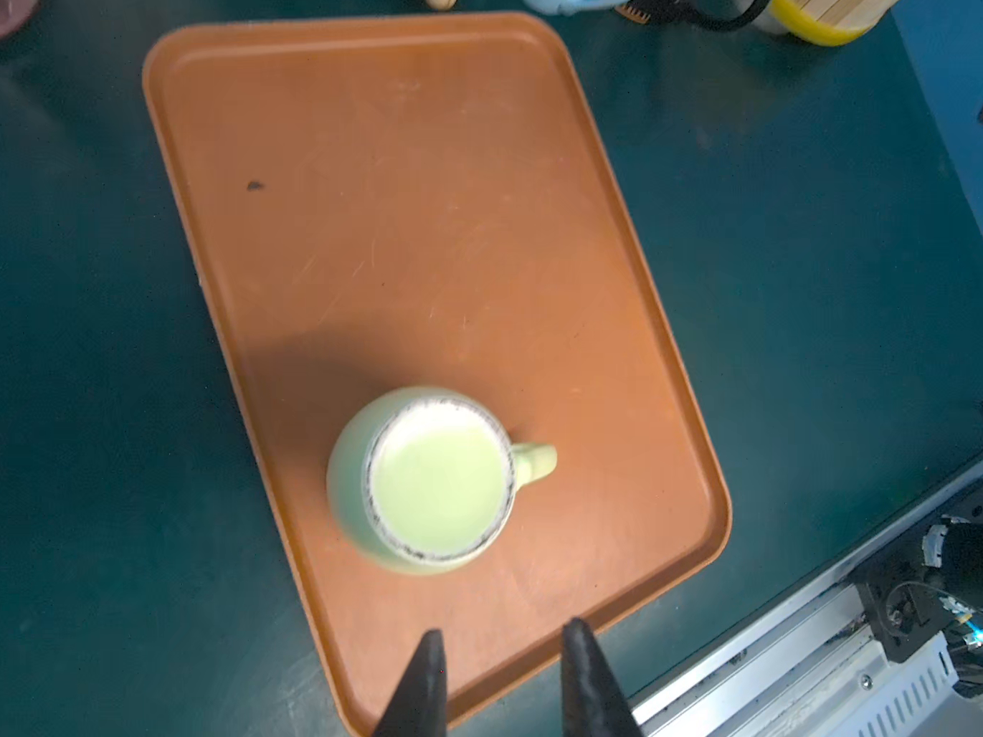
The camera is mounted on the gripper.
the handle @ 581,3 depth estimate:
34.1 centimeters
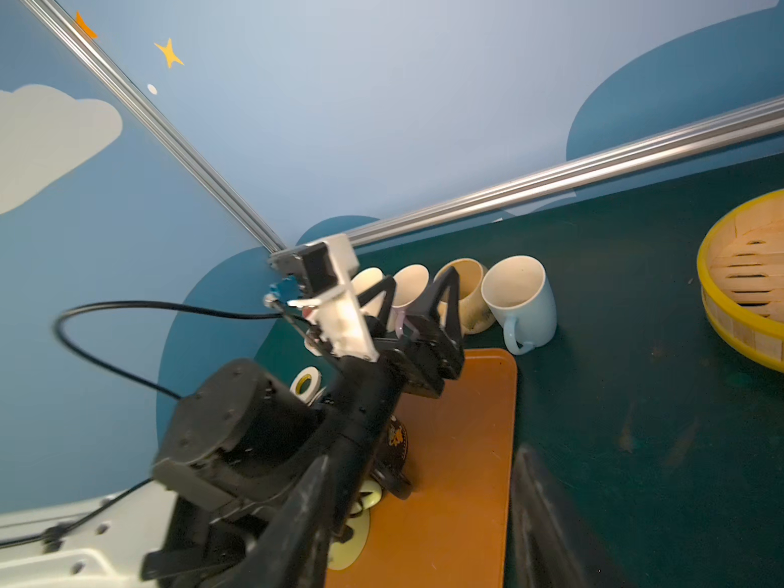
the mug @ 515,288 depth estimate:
47.1 centimeters
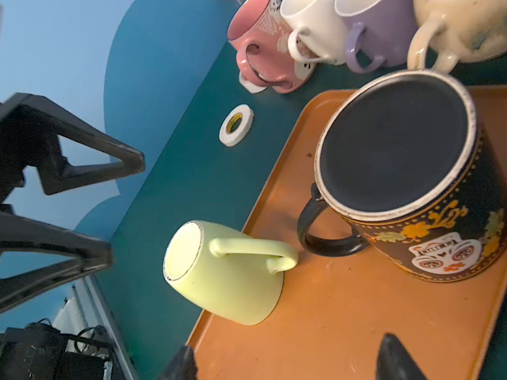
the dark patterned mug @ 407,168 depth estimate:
18.4 centimeters
